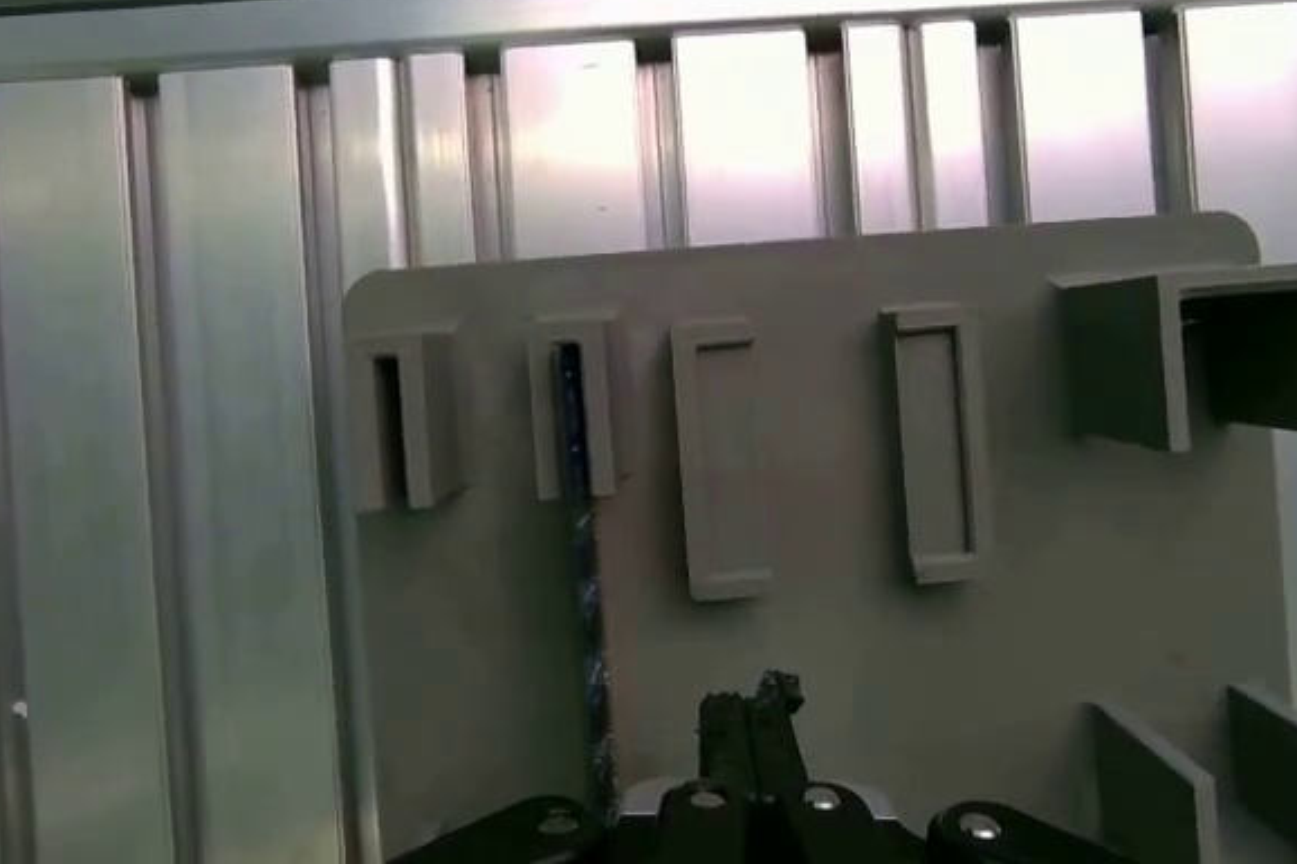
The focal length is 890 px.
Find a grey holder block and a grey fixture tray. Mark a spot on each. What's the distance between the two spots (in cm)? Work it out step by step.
Grey holder block: at (1259, 346), depth ~ 18.2 cm
Grey fixture tray: at (950, 476), depth ~ 19.0 cm
Gap across the image ~ 6.8 cm
Depth gap = 19.0 - 18.2 = 0.8 cm
Straight-line distance = sqrt(gap across the image**2 + depth gap**2) = sqrt(6.8**2 + 0.8**2) = 6.8 cm
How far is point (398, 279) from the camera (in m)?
0.20
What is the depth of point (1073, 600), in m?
0.20
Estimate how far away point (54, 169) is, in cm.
20.0
